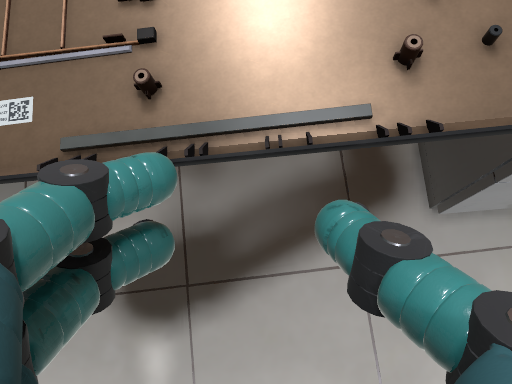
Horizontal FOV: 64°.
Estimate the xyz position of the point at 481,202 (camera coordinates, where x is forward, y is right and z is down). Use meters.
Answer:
(0.744, 0.407, 0.019)

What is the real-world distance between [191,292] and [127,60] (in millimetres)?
773

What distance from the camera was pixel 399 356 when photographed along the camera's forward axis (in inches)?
32.30

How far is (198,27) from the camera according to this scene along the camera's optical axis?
0.168 metres

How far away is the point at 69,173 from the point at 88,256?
2.4 centimetres

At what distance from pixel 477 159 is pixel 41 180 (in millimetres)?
681

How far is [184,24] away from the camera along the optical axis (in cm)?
16.9

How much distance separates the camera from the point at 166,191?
4.57 inches

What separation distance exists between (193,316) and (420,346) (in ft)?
2.730

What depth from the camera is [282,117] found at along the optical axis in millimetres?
152

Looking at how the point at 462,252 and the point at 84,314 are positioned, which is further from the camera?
the point at 462,252

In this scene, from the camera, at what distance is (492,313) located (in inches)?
3.15

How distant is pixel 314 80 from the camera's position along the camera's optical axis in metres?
0.158

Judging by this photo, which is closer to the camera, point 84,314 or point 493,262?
point 84,314

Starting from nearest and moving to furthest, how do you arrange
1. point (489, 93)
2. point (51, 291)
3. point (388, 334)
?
point (51, 291), point (489, 93), point (388, 334)

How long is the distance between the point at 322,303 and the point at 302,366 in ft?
0.429

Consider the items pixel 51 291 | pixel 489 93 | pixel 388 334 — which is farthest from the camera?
pixel 388 334

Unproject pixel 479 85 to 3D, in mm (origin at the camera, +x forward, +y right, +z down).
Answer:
(151, 82, -39)

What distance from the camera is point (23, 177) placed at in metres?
0.147

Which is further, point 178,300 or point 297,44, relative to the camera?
point 178,300

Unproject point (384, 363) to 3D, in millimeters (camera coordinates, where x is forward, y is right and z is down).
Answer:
(820, 255, 341)

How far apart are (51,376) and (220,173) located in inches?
22.09

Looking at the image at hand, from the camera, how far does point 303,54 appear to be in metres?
0.161
